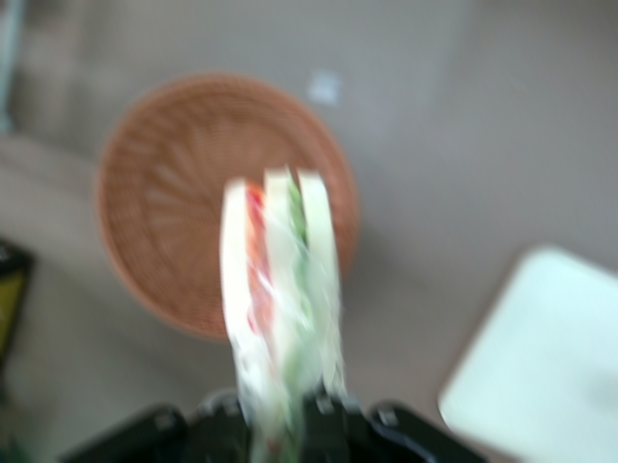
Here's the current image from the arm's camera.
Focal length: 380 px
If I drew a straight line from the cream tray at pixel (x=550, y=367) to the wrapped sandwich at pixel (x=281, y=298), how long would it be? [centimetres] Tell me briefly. approx 48.9 cm
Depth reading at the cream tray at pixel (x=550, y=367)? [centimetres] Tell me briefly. About 47.6 cm from the camera.
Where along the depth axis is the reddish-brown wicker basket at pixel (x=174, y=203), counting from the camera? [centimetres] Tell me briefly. Depth: 45.7 cm.
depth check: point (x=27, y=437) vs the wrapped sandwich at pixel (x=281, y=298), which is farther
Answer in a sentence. Point (x=27, y=437) is further away.
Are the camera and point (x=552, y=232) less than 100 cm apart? yes
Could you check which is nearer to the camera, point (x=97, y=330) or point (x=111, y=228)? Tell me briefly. Going with point (x=111, y=228).
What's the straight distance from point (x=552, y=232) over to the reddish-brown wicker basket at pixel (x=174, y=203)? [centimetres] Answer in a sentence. I get 45.5 cm.
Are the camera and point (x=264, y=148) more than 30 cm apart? yes
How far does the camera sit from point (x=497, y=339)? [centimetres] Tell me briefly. Estimated at 47.1 cm.
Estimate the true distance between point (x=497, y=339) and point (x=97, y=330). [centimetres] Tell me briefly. roughly 53.6 cm
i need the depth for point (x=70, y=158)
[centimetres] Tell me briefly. Maybe 46.5 cm.
